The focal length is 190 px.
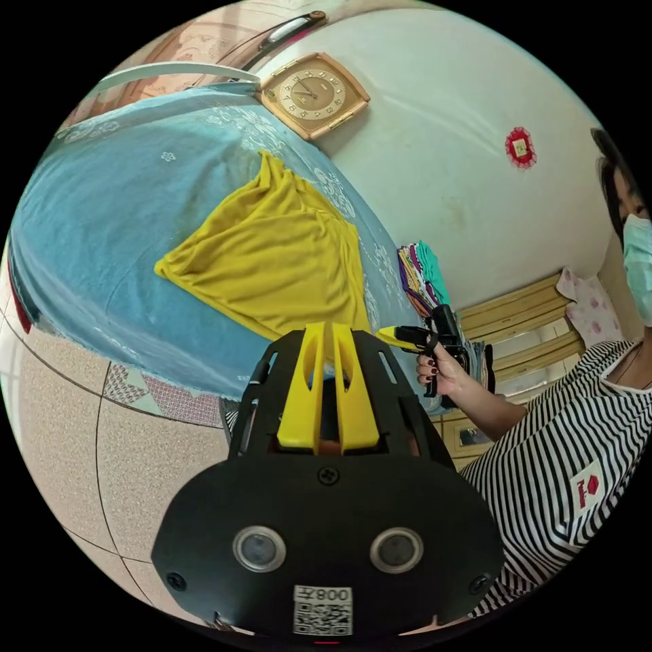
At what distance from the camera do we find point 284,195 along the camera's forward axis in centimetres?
29.7

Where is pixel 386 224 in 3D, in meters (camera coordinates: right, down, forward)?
(0.376, -0.705, 1.121)

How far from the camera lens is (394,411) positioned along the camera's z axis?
7.1cm

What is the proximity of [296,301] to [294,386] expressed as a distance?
188mm

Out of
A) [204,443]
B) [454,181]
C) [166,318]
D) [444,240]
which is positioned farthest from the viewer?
[444,240]

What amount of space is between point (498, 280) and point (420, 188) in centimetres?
130.0

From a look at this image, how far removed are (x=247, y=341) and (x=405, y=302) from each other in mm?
874

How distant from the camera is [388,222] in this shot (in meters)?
1.105

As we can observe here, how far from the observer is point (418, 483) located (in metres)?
0.043

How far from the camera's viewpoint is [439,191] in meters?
0.857

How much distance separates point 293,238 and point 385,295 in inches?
18.22

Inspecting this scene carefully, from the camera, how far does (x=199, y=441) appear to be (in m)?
0.537

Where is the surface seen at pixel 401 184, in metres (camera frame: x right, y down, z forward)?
(0.419, -0.848, 0.865)

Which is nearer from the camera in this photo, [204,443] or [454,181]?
[204,443]

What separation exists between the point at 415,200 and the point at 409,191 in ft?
0.236

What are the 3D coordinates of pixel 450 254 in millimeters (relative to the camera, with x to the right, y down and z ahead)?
(961, -605, 1262)

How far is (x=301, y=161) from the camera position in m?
0.495

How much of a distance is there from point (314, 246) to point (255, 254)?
135 mm

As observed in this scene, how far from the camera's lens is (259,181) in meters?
0.280

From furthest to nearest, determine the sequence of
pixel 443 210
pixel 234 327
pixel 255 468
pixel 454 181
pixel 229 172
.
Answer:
1. pixel 443 210
2. pixel 454 181
3. pixel 229 172
4. pixel 234 327
5. pixel 255 468

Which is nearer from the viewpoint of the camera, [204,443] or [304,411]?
[304,411]

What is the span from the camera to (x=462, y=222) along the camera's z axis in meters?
1.002

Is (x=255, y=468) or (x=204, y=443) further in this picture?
(x=204, y=443)
